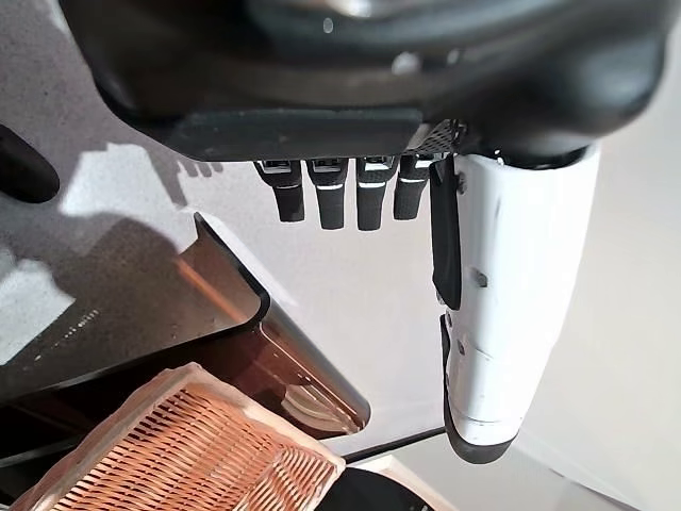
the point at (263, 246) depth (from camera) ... 58.1 cm
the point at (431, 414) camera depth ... 109.5 cm
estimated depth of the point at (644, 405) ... 85.0 cm
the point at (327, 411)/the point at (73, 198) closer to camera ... the point at (327, 411)
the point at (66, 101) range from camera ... 38.2 cm
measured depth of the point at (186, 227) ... 49.5 cm
